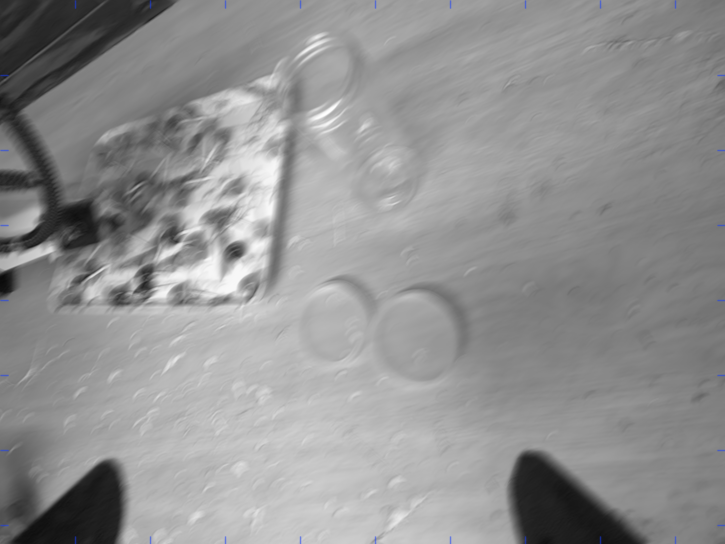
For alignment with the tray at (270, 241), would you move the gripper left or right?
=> With the gripper as reference, the tray at (270, 241) sits to the left.
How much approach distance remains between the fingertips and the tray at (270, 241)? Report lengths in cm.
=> To be level with the tray at (270, 241), the gripper must still advance 23.1 centimeters.
